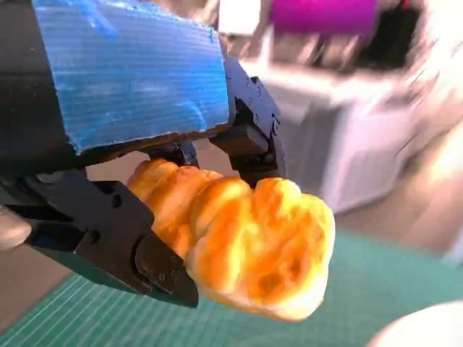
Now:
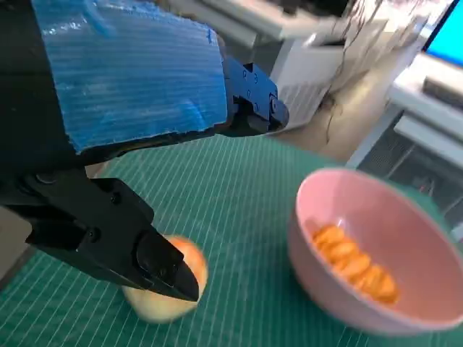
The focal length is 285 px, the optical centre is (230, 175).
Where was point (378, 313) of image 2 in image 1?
out of view
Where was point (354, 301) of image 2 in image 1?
out of view
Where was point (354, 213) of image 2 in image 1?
out of view
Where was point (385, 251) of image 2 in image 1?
out of view
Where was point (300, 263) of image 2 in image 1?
out of view
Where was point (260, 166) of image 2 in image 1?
hidden
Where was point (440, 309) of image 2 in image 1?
out of view
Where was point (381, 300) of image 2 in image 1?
out of view
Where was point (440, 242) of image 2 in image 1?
out of view
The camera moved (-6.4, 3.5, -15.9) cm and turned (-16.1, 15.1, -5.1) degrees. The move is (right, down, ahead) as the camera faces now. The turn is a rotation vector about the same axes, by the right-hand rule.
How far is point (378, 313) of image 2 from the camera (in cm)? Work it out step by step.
Match in image 1: out of view, so can't triangulate
Depth by eye ≈ 22.3 cm
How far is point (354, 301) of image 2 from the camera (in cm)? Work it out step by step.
Match in image 1: out of view, so can't triangulate
Depth by eye ≈ 23.1 cm
